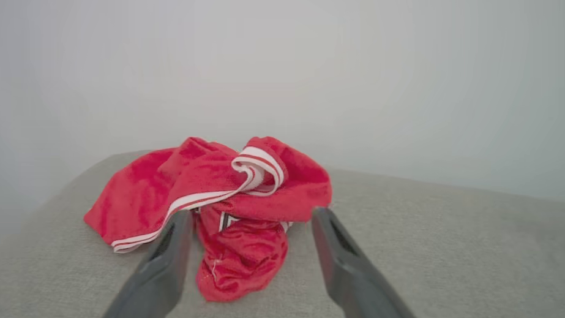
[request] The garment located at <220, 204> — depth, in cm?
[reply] 22.6 cm
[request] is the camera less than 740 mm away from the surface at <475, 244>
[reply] Yep
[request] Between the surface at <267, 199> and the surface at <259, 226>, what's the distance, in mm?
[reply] 24 mm
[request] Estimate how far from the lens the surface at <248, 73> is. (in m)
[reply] 0.561 m
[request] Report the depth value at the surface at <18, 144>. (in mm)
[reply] 659 mm
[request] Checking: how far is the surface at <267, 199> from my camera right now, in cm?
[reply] 23.8 cm
